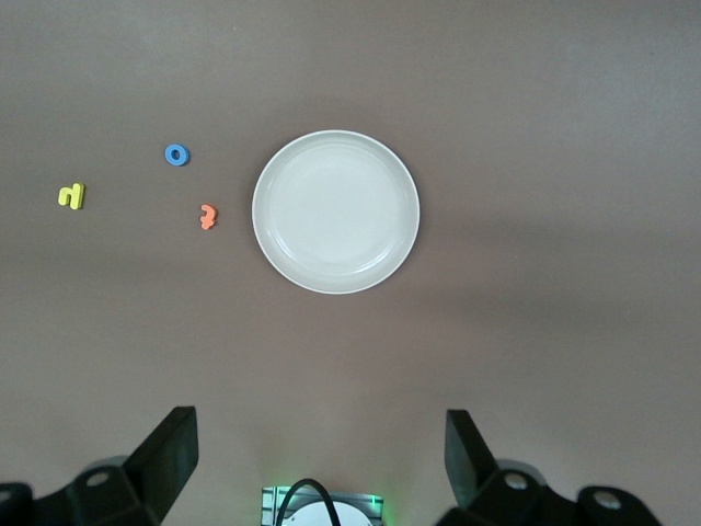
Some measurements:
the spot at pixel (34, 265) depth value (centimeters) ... 55.3
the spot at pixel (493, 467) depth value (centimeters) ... 11.4
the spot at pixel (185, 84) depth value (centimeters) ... 47.9
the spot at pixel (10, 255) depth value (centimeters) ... 54.9
